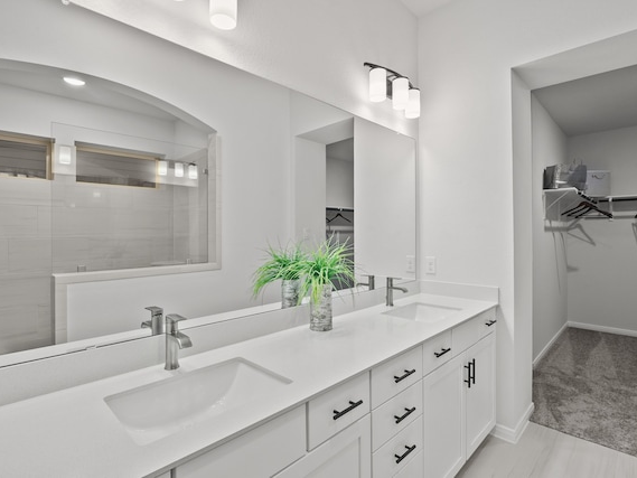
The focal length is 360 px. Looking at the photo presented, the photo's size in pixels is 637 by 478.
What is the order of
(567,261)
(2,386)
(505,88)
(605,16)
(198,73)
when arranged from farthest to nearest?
(567,261) → (505,88) → (605,16) → (198,73) → (2,386)

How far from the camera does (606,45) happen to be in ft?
6.12

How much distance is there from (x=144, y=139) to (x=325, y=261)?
85 centimetres

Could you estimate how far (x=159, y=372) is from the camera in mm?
1156

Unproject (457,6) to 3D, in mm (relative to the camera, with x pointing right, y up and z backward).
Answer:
(932, 1561, -2385)

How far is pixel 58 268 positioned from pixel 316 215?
3.55ft

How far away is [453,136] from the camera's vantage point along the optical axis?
2.40 metres

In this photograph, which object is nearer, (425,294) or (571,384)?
(425,294)

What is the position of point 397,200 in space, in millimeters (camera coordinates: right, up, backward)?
(536, 256, -2401)

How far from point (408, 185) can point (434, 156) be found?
0.28m

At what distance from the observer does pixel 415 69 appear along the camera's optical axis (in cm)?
258

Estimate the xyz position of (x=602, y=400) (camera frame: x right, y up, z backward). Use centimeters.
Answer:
(214, -121, -266)

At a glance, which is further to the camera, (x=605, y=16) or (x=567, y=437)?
(x=567, y=437)

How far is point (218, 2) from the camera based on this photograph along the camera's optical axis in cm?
132

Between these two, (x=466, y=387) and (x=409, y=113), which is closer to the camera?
(x=466, y=387)

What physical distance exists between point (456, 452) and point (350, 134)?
175 centimetres

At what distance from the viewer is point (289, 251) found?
5.48 feet

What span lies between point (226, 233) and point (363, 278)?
0.93 m

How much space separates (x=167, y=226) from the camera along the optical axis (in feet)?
4.22

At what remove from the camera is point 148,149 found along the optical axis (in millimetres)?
1242

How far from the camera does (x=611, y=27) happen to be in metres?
1.80

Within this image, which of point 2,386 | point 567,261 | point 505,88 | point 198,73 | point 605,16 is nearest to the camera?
point 2,386

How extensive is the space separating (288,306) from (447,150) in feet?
5.16
